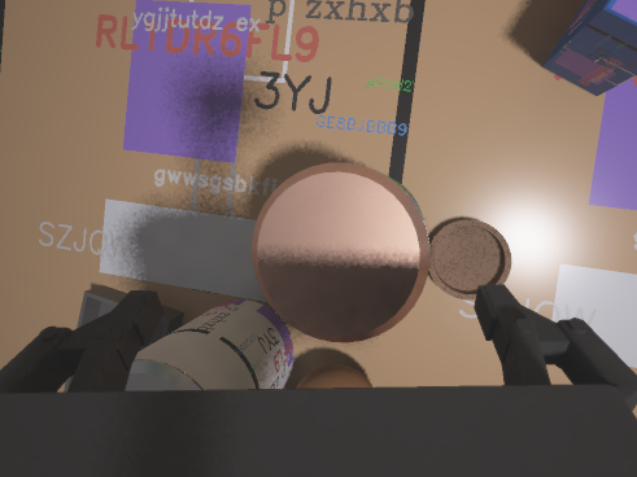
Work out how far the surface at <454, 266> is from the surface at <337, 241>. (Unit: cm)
12.4 centimeters
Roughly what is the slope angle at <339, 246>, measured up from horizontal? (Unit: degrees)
0°
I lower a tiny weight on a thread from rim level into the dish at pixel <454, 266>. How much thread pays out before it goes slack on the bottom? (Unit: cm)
0.7 centimeters
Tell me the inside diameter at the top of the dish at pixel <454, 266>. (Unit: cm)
4.3 centimeters
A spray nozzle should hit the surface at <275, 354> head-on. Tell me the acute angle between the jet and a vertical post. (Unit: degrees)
90°
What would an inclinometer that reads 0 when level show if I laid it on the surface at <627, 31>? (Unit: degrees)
90°
